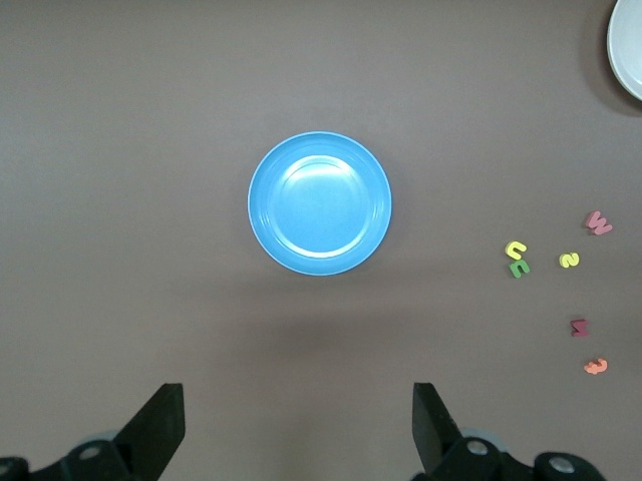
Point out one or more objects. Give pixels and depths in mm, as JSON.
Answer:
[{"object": "blue plate", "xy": [319, 203], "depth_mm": 550}]

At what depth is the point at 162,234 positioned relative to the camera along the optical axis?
56.6 centimetres

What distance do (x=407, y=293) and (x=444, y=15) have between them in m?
0.387

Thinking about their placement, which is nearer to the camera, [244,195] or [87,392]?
[244,195]

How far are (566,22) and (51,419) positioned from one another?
3.133 ft

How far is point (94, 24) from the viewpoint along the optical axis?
0.527 meters

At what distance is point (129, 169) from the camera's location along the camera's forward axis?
0.553 m

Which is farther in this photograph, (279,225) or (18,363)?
(18,363)

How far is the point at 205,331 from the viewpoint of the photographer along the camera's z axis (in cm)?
58.6

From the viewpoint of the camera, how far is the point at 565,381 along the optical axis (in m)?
0.591

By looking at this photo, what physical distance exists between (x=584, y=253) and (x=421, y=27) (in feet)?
1.302

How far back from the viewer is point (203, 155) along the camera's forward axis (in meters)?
0.550

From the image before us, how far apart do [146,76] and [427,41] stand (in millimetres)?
390

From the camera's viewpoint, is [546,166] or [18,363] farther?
[18,363]

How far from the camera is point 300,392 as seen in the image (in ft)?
1.960

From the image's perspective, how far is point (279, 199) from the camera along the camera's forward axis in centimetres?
54.9

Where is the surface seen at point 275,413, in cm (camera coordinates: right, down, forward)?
(-7.6, 26.3, 60.3)

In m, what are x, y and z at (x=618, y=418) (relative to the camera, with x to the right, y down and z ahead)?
(0.457, 0.270, 0.599)
